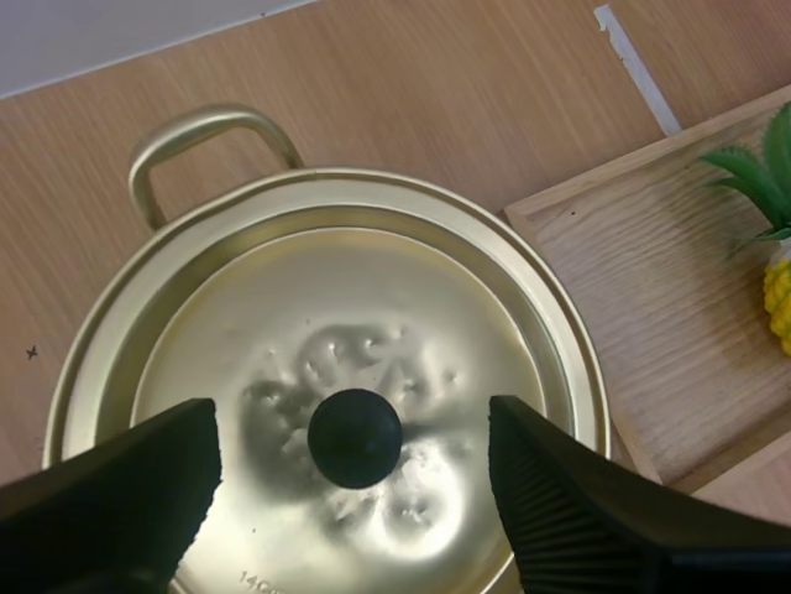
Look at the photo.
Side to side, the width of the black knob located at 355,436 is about 2.5 centimetres.
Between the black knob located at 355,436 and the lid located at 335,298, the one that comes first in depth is the black knob.
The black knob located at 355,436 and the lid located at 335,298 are 4.8 centimetres apart.
